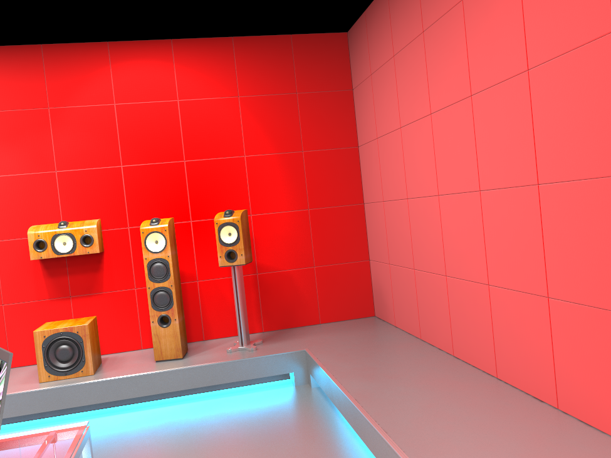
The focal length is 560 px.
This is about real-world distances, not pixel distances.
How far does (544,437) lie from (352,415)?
3.14ft

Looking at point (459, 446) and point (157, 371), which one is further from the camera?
point (157, 371)

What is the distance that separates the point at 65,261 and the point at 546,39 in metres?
3.73

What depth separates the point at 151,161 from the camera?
178 inches

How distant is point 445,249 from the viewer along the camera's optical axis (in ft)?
11.2

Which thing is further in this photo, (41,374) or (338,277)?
(338,277)

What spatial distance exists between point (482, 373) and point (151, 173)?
2.93m

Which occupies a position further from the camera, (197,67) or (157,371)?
(197,67)

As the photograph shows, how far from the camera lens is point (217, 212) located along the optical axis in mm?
4628

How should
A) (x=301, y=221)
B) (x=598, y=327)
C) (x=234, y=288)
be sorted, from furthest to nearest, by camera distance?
(x=301, y=221)
(x=234, y=288)
(x=598, y=327)

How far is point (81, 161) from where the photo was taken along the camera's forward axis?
4.41m

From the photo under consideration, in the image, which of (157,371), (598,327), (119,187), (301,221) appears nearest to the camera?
(598,327)

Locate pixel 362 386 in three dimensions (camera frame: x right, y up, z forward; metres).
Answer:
(0.31, -0.86, 3.06)

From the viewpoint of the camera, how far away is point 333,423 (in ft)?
10.6

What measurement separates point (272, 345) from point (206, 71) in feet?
7.52

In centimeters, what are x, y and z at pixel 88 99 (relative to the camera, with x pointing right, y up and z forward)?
(-173, 103, 441)

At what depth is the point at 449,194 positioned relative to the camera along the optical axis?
3282mm

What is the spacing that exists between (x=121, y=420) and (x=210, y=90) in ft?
8.62

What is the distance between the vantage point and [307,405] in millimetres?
3554

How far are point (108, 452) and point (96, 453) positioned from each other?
67 mm

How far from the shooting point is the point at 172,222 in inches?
165

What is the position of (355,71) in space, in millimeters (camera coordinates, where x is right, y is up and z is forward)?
(426, 1338, 4730)

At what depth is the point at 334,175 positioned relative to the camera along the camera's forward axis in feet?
15.8
